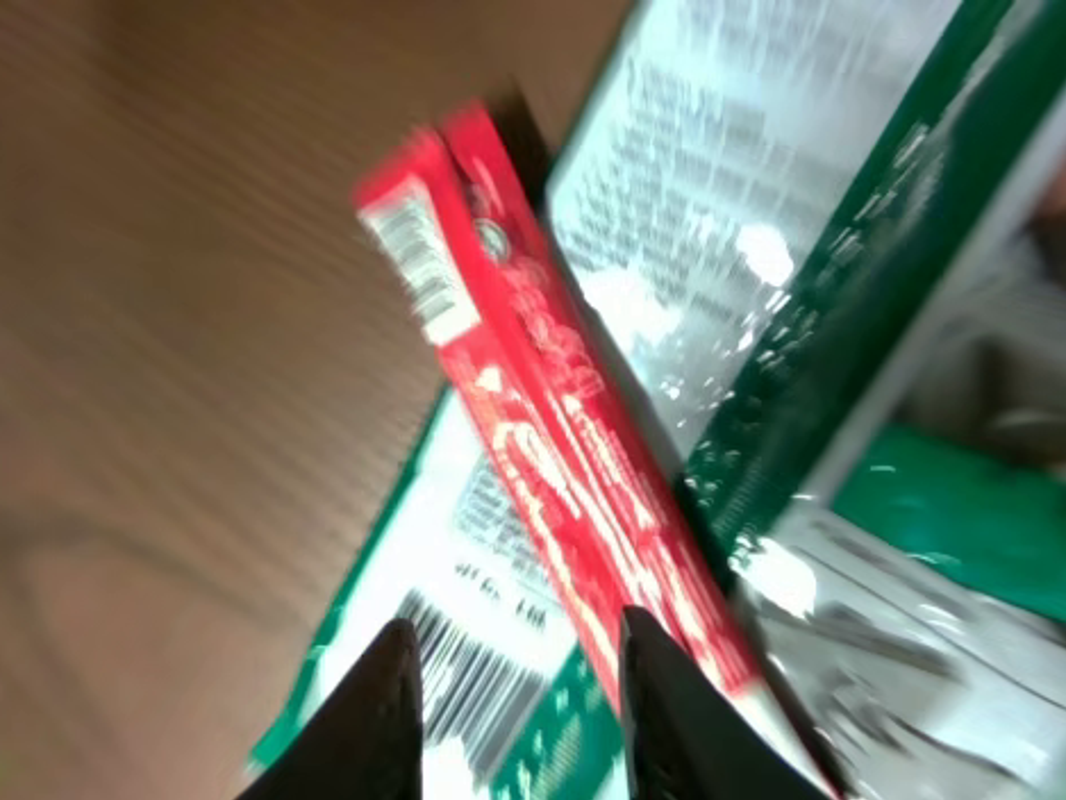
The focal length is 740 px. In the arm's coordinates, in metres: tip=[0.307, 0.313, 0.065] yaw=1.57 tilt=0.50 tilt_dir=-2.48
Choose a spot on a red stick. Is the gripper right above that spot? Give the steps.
Red stick: pixel (553, 430)
Where the gripper would land: (581, 581)
Offset right in the image: about -0.005 m
Offset up in the image: about 0.029 m
Image right, in the arm's axes = (cos(yaw), sin(yaw)) = (cos(1.57), sin(1.57)) = (0.001, 1.000)
Image up, in the arm's axes = (-sin(yaw), cos(yaw)) = (-1.000, 0.001)
Move = offset right * image right + offset up * image up = -0.005 * (0.001, 1.000) + 0.029 * (-1.000, 0.001) = (-0.029, -0.005) m
Goal = tip + move = (0.307, 0.313) + (-0.029, -0.005) = (0.278, 0.308) m
Length of the move = sqrt((-0.029)^2 + (-0.005)^2) = 0.029 m
Lined up (within 0.02 m)? 0.029 >= 0.02, so no
